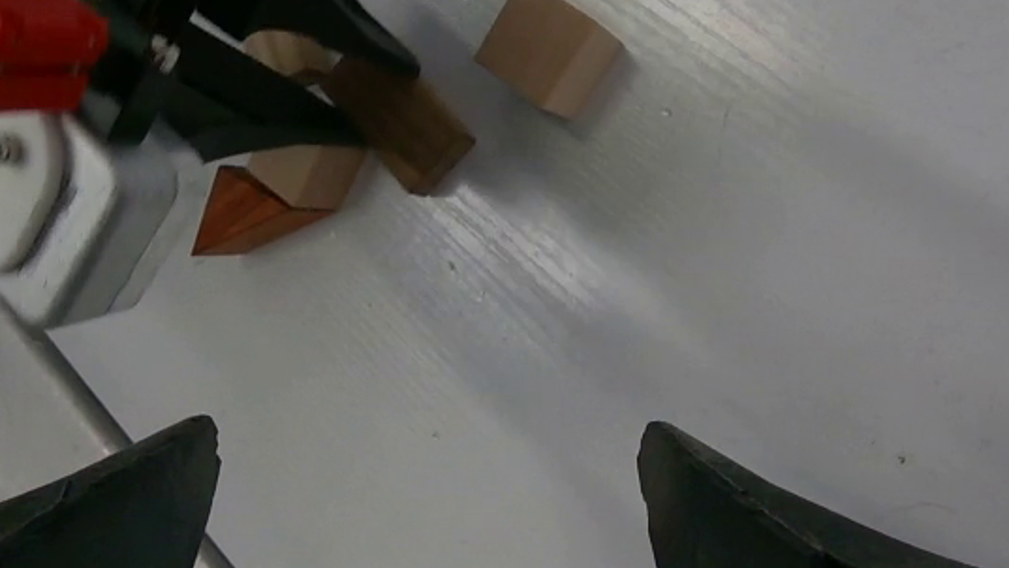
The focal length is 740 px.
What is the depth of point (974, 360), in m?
0.205
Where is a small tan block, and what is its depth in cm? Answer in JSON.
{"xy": [543, 47], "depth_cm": 22.4}
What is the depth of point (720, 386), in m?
0.240
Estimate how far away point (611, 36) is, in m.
0.233
